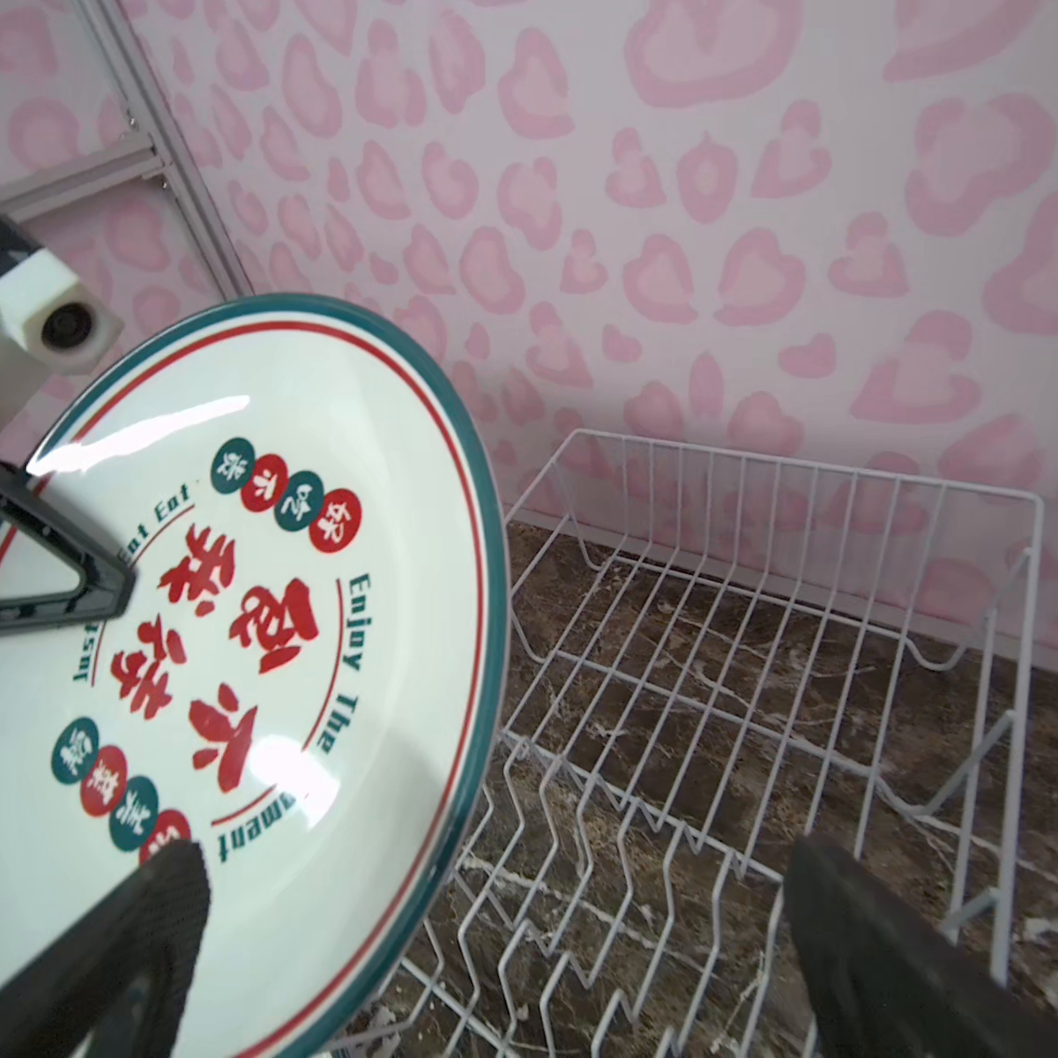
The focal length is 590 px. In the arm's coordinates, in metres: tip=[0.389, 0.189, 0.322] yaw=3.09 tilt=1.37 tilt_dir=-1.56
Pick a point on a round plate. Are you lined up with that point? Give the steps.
Round plate: at (271, 718)
Going straight down, the gripper lands: below the image
Error right in the image ≈ -0.069 m
Error up in the image ≈ 0.052 m
Image right, in the arm's axes = (cos(yaw), sin(yaw)) = (cos(3.09), sin(3.09)) = (-0.999, 0.052)
Image up, in the arm's axes = (-sin(yaw), cos(yaw)) = (-0.052, -0.999)
Move = error right × image right + error up × image up = -0.069 × (-0.999, 0.052) + 0.052 × (-0.052, -0.999) = (0.066, -0.056) m
Target = tip + move = (0.389, 0.189) + (0.066, -0.056) = (0.455, 0.133) m
Distance to move = √(0.066² + (-0.056)²) = 0.087 m
Lined up (within 0.02 m)? 0.087 ≥ 0.02, so no
